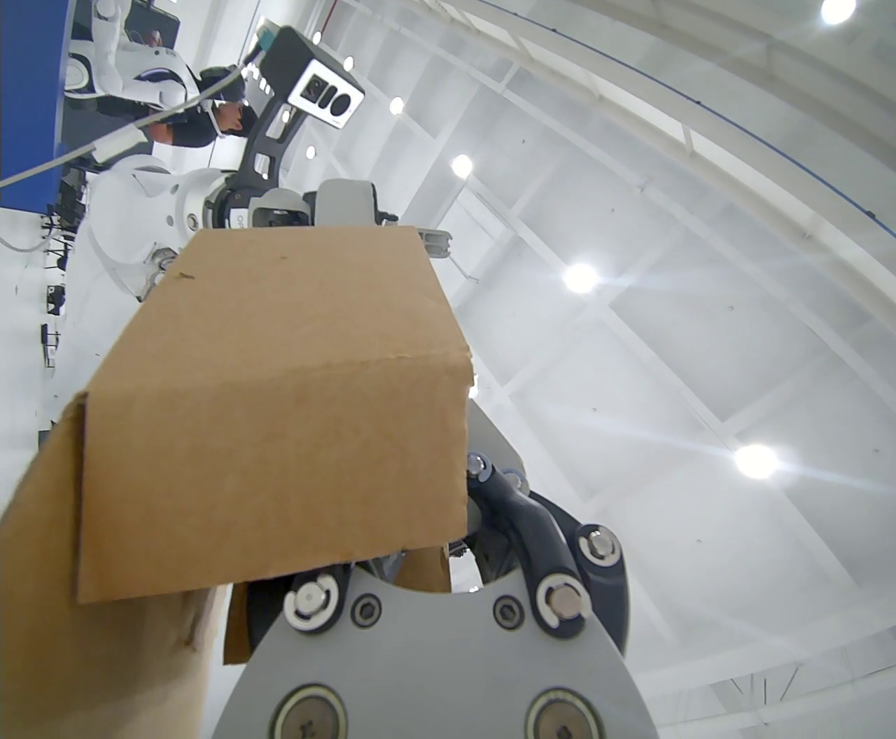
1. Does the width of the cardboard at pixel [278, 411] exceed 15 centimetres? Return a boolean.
false
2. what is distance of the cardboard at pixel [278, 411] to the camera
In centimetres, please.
approximately 6.5 centimetres
